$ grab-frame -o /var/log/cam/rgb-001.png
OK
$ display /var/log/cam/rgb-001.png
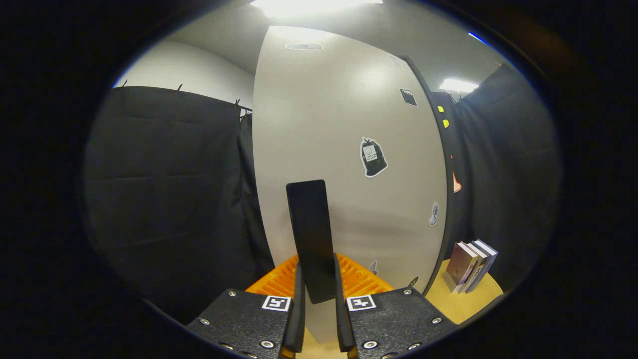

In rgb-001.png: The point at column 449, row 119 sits 1.24 m from the camera.
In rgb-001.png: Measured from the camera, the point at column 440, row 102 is 1.36 m away.
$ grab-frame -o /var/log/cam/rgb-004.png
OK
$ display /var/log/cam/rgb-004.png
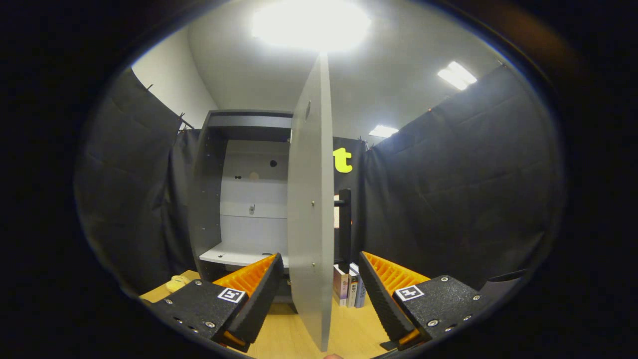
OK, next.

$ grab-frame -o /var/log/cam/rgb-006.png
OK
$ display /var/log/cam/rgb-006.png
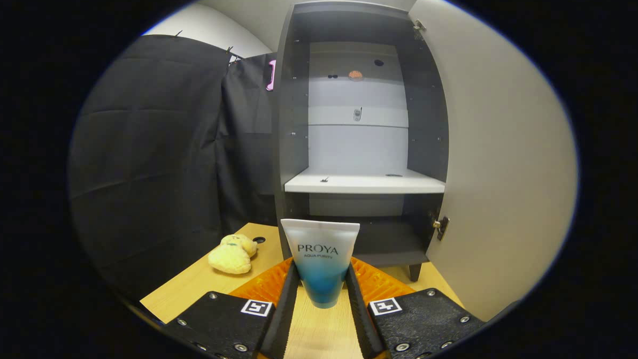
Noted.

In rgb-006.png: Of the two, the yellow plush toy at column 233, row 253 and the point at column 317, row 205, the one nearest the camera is the yellow plush toy at column 233, row 253.
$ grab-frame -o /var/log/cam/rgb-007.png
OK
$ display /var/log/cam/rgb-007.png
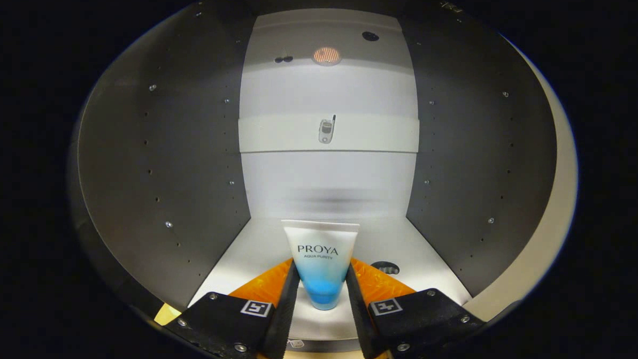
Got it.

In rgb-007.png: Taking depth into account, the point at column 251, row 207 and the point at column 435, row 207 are 0.36 m apart.
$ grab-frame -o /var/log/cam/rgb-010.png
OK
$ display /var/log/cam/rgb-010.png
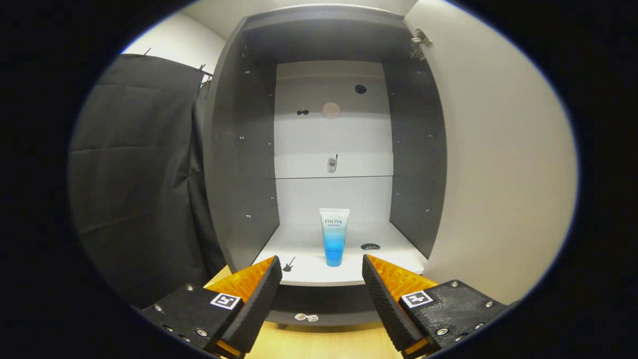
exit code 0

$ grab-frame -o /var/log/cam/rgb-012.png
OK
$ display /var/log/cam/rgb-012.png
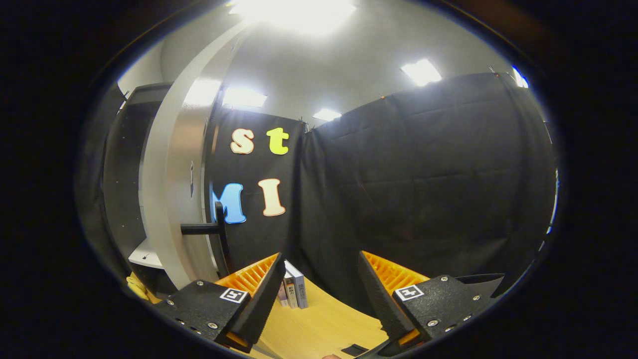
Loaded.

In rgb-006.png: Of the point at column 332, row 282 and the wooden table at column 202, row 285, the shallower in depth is the point at column 332, row 282.
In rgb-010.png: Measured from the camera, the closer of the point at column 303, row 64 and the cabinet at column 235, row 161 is the cabinet at column 235, row 161.
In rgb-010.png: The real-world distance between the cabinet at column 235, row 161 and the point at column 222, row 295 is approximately 0.26 m.
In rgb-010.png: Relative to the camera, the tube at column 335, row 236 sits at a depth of 0.29 m.
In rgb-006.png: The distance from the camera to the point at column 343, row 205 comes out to 0.30 m.
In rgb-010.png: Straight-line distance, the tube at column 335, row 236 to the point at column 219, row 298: 0.25 m.
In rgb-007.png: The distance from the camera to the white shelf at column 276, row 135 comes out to 0.31 m.
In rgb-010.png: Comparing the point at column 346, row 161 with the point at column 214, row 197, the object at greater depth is the point at column 346, row 161.
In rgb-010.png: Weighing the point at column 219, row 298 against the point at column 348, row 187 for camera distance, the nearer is the point at column 219, row 298.
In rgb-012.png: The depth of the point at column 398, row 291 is 0.06 m.
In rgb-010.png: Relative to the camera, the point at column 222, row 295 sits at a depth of 0.06 m.
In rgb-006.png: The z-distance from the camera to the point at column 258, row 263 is 0.26 m.
